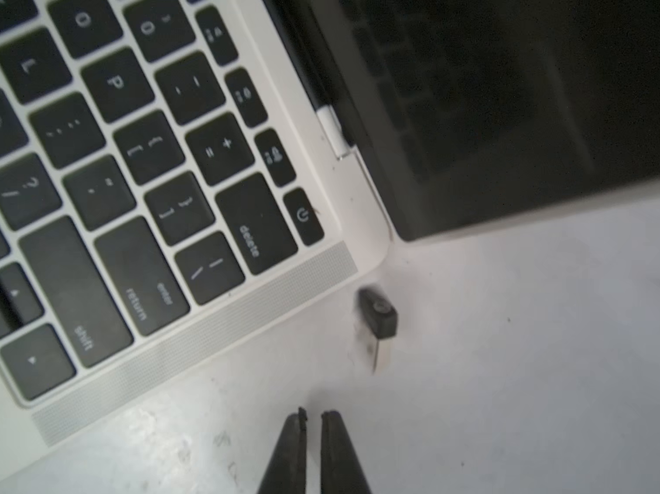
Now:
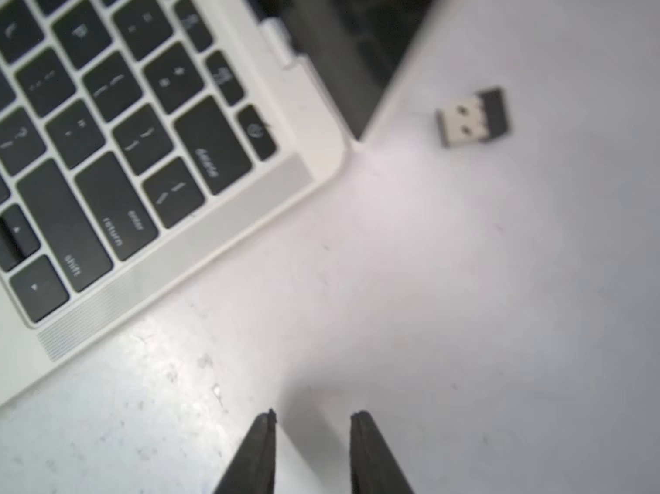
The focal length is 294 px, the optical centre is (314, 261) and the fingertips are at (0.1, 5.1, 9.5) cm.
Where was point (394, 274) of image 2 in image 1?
[419, 361]
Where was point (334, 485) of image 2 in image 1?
out of view
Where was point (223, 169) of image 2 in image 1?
[265, 249]
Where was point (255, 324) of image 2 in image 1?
[280, 402]
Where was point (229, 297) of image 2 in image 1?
[256, 375]
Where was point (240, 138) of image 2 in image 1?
[287, 220]
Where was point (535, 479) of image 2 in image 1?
out of view
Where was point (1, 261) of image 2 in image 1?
out of view
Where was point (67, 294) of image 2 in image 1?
[73, 370]
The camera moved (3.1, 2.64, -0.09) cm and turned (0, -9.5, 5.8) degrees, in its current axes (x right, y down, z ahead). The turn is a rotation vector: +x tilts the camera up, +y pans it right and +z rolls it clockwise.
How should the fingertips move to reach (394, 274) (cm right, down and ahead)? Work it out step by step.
In image 1: (419, 361)
Lens distortion: small
With the camera's turn undone = (419, 361) rotated by (0, 9.5, -5.8) degrees = (489, 355)
Shift in x = 489 − 394 = 95 px
Pixels from centre = 489 − 314 = 175 px
Depth = (focal length × move right − pixels from centre × move ahead) ÷ shift = (294 × 3.1 − 175 × (-0.09)) ÷ 95 = (911.4 − (-15.75)) ÷ 95 = 927.15 ÷ 95 = 9.8 cm
Right of the camera = (x − centre x) × depth ÷ focal length = (394 − 314) × 9.8 ÷ 294 = 2.7 cm
Down from the camera = (y − centre y) × depth ÷ focal length = (274 − 261) × 9.8 ÷ 294 = 0.4 cm
From the fingertips = (right, down, depth) − fingertips = (2.7, 0.4, 9.8) − (0.1, 5.1, 9.5) = (2.6, -4.7, 0.3) cm
Between the fingers? no
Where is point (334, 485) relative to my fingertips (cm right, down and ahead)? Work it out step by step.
In image 1: out of view, so can't triangulate
Depth by eye ≈ 10.4 cm
Right of the camera ≈ 0.7 cm
Down from the camera ≈ 7.4 cm
From the fingertips = (right, down, depth) − fingertips = (0.7, 7.4, 10.4) − (0.1, 5.1, 9.5) = (0.6, 2.3, 0.9) cm
Between the fingers? no
